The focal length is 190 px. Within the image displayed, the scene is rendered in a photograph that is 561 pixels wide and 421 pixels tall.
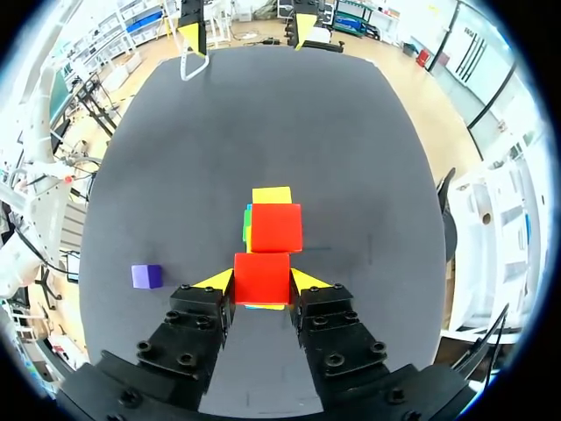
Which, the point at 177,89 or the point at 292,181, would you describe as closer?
the point at 292,181

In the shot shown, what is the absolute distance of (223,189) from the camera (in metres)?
0.244

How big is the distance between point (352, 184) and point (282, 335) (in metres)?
0.223

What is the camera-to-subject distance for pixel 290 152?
263mm

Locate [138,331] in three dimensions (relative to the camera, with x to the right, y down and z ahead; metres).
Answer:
(-0.191, 0.187, 0.173)

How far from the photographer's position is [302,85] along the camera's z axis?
31.8cm

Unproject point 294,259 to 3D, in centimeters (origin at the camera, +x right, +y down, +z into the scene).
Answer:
(3.0, 6.6, 21.5)

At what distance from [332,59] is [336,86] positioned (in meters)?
0.151

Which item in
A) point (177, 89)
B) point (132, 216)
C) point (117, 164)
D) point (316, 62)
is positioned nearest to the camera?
point (132, 216)

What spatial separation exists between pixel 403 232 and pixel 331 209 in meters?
0.126

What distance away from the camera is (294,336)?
7.20 inches

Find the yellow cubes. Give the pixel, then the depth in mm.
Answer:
(271, 195), 146 mm

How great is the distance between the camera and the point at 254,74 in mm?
331

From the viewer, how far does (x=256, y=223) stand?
0.109 meters

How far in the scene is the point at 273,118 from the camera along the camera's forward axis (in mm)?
285

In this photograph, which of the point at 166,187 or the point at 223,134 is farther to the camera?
the point at 223,134

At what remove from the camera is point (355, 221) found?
0.230m

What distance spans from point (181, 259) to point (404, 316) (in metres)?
0.330
